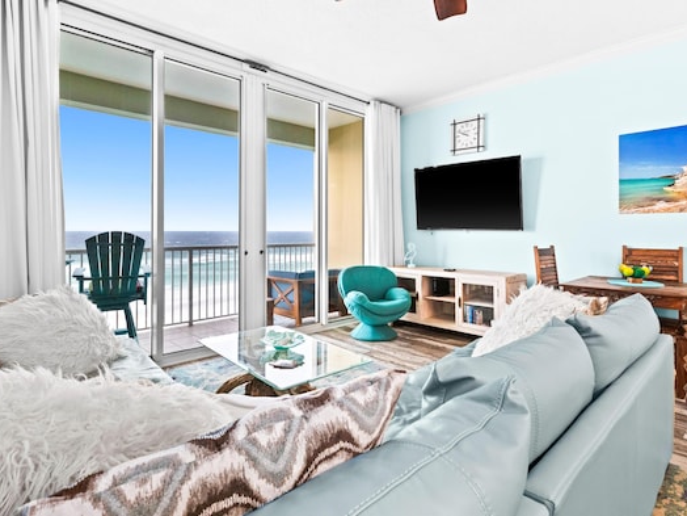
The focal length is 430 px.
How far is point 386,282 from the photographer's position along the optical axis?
4638 millimetres

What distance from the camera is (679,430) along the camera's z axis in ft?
7.49

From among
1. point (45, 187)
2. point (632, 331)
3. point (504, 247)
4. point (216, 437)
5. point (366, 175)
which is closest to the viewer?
point (216, 437)

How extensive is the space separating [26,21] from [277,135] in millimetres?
2689

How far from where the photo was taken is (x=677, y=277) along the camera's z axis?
313 cm

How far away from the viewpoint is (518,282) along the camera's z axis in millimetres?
4084

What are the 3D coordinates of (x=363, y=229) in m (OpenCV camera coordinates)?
(0.25, -0.35, 5.18)

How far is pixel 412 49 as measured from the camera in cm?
360

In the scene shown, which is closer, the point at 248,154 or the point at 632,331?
the point at 632,331

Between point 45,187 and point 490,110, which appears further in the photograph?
point 490,110

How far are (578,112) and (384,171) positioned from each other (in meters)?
2.11

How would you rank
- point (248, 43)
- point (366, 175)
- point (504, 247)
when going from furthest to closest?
point (366, 175), point (504, 247), point (248, 43)

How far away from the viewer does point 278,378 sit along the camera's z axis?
2.12m

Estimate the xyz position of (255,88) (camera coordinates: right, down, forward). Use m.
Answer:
(-0.81, -1.55, 3.95)

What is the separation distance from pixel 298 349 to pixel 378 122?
129 inches

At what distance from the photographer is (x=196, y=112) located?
470 cm

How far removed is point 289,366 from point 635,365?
1563 mm

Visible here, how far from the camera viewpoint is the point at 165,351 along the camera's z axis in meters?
3.86

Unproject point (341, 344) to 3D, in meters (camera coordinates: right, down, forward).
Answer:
(-0.02, 0.83, 4.11)

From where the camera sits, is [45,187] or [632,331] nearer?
[632,331]

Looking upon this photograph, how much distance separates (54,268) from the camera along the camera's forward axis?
2900 mm

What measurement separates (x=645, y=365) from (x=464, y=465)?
43.3 inches

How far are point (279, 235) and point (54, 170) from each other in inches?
108
